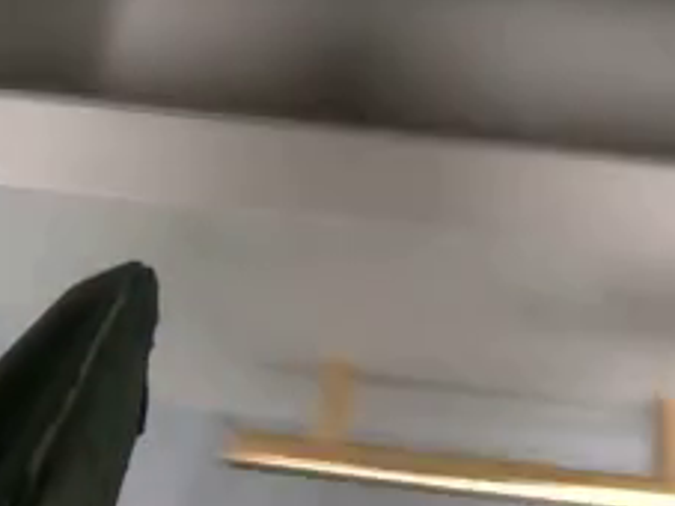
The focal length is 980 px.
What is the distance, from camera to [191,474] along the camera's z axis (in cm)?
69.0

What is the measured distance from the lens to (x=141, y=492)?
2.276 ft

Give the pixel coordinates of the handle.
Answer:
(501, 480)

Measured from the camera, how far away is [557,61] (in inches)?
14.02

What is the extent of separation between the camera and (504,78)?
1.174 feet
